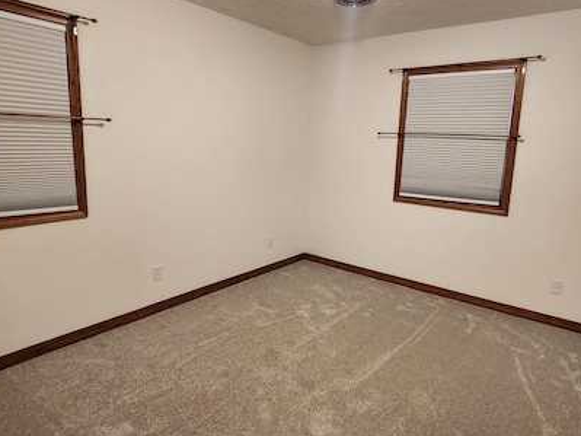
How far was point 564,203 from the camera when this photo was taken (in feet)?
9.32

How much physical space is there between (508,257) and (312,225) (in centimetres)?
217

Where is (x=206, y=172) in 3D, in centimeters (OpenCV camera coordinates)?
(-74, -41, 339)

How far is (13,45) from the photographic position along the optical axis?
7.27ft

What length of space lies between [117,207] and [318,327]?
176 centimetres

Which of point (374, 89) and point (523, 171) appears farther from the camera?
point (374, 89)

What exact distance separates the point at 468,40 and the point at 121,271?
11.3 feet

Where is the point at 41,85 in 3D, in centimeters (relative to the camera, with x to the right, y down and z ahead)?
(-151, -82, 235)

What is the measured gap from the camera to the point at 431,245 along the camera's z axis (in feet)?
11.8

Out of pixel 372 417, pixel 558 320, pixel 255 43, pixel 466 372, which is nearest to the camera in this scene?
pixel 372 417

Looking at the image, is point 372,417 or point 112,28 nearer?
point 372,417

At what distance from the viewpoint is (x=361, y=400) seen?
7.01 ft

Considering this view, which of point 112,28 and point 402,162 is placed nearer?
point 112,28

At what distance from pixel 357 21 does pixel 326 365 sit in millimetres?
2818

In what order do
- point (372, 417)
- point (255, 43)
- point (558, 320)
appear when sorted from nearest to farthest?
point (372, 417) < point (558, 320) < point (255, 43)

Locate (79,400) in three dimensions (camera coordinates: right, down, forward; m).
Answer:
(-1.14, 0.98, 2.14)

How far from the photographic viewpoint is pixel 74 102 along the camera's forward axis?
97.9 inches

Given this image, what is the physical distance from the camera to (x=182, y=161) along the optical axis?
10.4ft

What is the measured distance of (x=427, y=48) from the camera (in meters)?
3.38

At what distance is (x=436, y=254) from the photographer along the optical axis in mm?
3569

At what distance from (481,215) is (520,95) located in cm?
104

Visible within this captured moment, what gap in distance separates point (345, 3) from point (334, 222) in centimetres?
230

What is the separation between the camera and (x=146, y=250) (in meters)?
3.06
